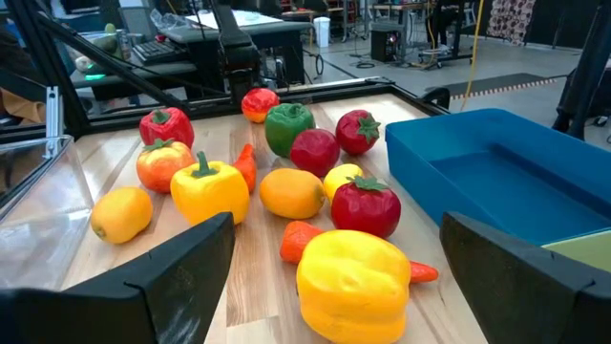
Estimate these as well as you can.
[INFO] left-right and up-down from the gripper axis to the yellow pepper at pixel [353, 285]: Right 2 cm, down 8 cm
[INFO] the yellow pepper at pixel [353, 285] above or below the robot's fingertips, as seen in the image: Below
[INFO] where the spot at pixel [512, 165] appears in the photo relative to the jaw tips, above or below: Above
